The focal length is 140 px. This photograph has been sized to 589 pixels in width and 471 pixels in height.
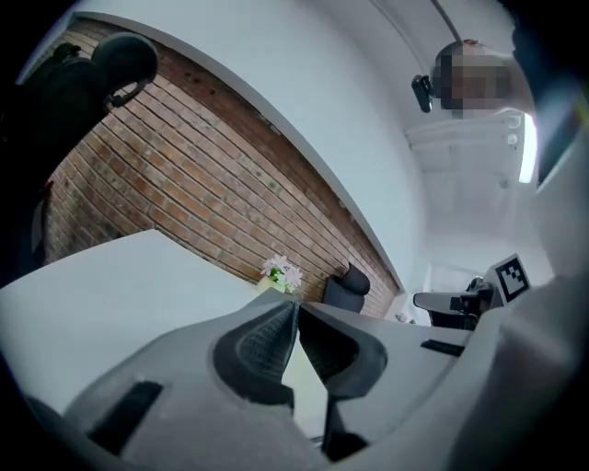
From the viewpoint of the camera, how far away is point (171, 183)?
0.44m

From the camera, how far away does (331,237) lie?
923mm

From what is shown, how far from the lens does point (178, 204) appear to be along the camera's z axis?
18.47 inches

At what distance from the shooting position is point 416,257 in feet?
6.04

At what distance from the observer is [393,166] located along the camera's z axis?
1.02 metres

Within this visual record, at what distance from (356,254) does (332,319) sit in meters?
1.15

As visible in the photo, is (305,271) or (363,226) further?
(363,226)

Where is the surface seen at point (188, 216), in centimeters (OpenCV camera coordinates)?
(-44.3, -7.8, 49.9)

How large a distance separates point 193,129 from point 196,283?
2.082 ft

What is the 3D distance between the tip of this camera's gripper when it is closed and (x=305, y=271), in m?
0.76

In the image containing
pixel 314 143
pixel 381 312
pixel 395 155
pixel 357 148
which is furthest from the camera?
pixel 381 312

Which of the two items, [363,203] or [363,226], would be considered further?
[363,226]

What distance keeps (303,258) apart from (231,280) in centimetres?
43.4

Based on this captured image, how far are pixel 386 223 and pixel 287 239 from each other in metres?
0.89

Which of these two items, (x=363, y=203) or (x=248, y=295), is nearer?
(x=248, y=295)

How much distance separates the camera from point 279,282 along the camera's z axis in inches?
21.09

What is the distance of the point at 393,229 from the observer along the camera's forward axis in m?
1.14

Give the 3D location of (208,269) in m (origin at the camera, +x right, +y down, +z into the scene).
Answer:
(-0.330, 0.132, 0.481)

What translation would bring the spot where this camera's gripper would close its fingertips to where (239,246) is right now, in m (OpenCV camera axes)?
(-0.263, -0.002, 0.520)

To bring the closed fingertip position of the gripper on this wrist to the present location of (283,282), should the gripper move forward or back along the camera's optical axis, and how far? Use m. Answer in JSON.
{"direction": "forward", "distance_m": 0.431}

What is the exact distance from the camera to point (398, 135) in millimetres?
1047

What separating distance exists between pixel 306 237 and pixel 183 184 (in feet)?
2.22

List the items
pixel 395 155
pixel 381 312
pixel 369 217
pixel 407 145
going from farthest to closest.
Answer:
pixel 381 312 > pixel 407 145 > pixel 395 155 > pixel 369 217

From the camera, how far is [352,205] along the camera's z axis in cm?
83.1

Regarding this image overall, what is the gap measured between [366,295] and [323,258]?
2.918ft

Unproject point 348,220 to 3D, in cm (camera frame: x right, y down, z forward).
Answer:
(40.4, -11.0, 98.6)

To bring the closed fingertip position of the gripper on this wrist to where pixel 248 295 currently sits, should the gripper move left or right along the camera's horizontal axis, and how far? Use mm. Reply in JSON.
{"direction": "left", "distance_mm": 187}
